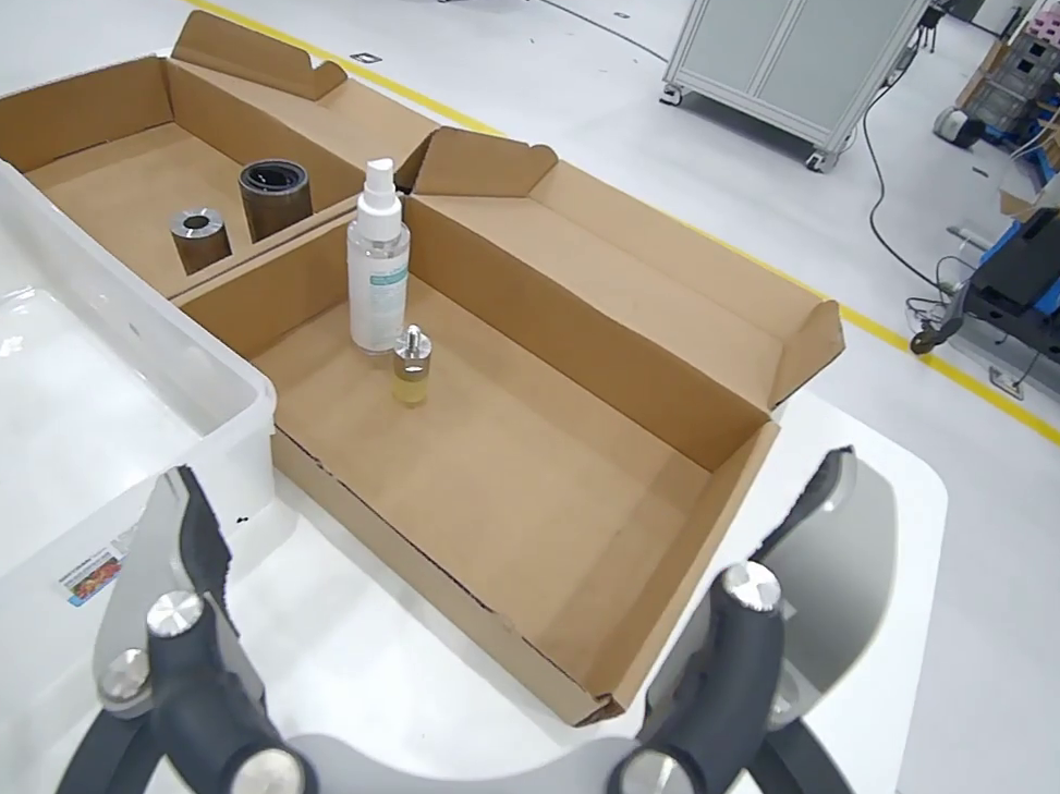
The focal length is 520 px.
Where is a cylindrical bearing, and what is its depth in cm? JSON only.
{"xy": [202, 236], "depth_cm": 37.1}
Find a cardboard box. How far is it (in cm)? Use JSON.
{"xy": [570, 476], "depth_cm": 36.1}
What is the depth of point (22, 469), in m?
0.308
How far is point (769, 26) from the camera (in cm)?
239.4
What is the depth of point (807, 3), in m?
2.257
